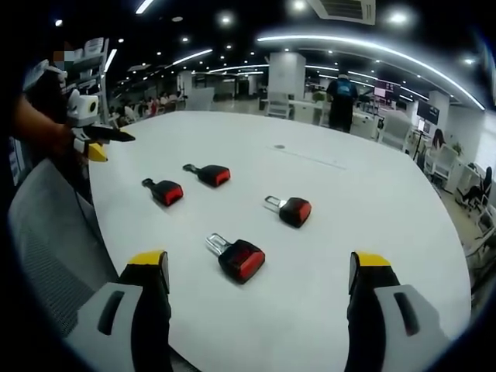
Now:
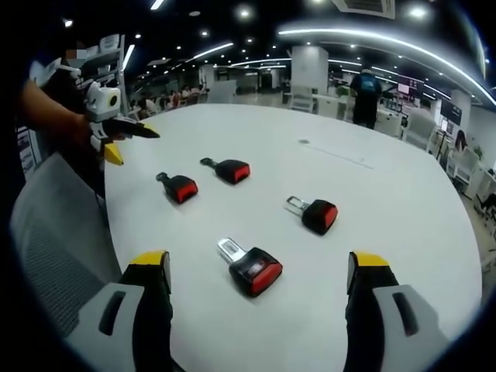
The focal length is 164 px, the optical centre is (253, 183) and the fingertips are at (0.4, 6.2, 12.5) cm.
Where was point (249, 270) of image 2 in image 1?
[236, 258]
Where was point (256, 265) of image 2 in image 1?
[242, 253]
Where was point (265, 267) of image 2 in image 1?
[250, 255]
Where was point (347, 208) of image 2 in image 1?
[322, 206]
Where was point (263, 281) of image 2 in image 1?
[249, 267]
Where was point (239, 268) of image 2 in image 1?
[227, 257]
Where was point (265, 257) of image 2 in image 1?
[249, 247]
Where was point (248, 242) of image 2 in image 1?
[232, 236]
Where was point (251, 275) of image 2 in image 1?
[238, 262]
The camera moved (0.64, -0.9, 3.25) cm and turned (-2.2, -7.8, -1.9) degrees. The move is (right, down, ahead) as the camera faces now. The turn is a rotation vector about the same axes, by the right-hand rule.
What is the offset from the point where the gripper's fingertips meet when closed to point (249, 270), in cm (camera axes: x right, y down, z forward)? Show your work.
Same point in image 1: (236, 258)
Lens distortion: too large to triangulate
Depth by eye ~ 16.2 cm
Right of the camera ~ -0.5 cm
Down from the camera ~ 9.5 cm
Offset = (right, down, depth) - fingertips = (-0.5, 9.5, 16.2) - (0.4, 6.2, 12.5) = (-0.9, 3.3, 3.7) cm
Between the fingers? no
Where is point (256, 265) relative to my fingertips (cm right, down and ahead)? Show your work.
Same point in image 1: (242, 253)
Lens distortion: too large to triangulate
Depth by eye ~ 16.6 cm
Right of the camera ~ 0.3 cm
Down from the camera ~ 9.1 cm
Offset = (right, down, depth) - fingertips = (0.3, 9.1, 16.6) - (0.4, 6.2, 12.5) = (-0.1, 2.9, 4.1) cm
Between the fingers? no
